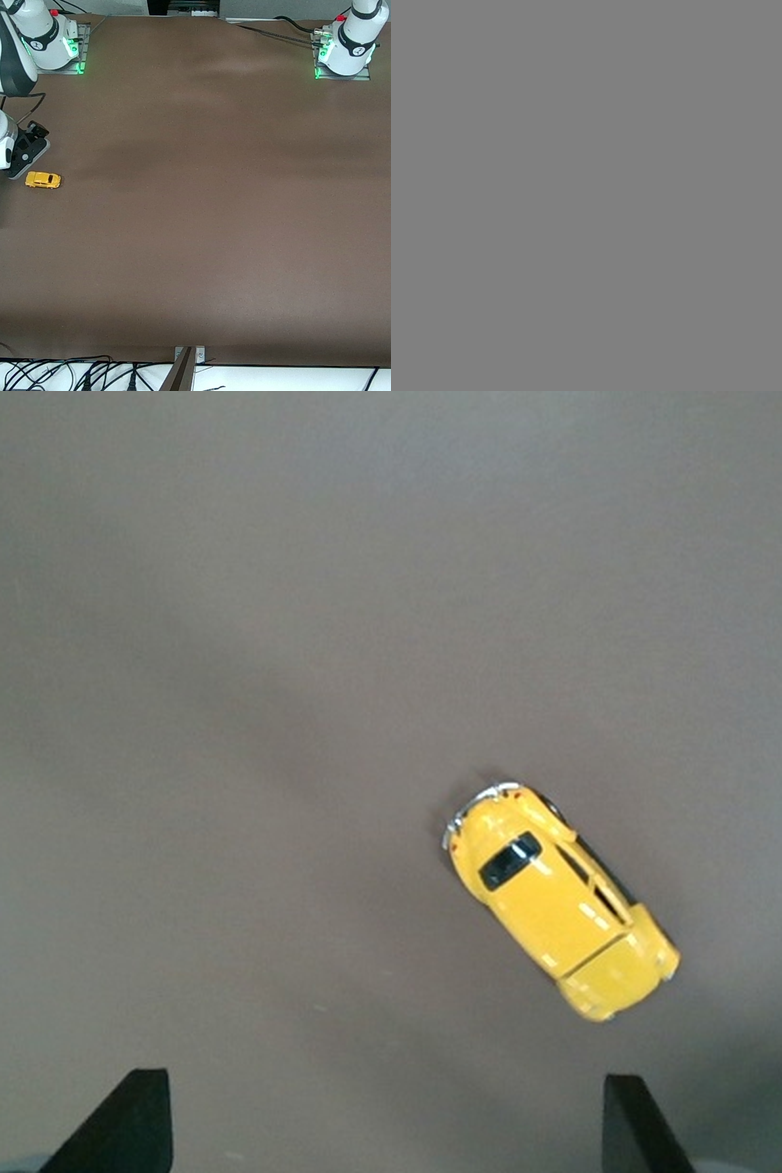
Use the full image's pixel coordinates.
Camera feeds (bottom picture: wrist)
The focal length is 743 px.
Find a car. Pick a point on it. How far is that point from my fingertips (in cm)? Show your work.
Where the fingertips would meet: pixel (393, 1091), depth ≈ 16.4 cm
Car: pixel (563, 903), depth ≈ 26.4 cm
Ahead = object depth - fingertip depth = 26.4 - 16.4 = 10.0 cm
Right of the fingertips ≈ 5.4 cm
Down from the fingertips ≈ -3.0 cm
Total distance = √(ahead² + right² + down²) = √(10.0² + 5.4² + (-3.0)²) = 11.8 cm
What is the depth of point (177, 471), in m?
0.28
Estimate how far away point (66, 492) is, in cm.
28.3
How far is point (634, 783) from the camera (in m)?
0.29
